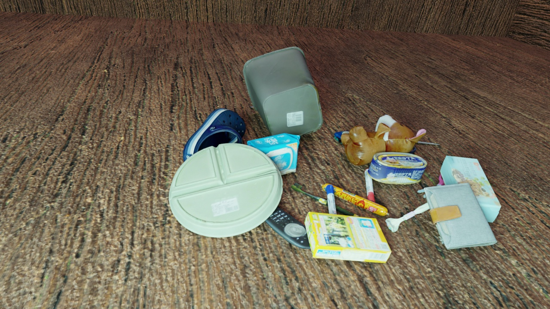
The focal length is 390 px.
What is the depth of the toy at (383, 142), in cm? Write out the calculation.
Edge pixels: (344, 151), (425, 129)
Physical span ≈ 21.5 cm
Span in pixels = √((425 − 344)² + (151 − 129)²) = 84 px
Distance = focal length × physical span ÷ span in pixels = 390 × 21.5 ÷ 84 = 99.8 cm
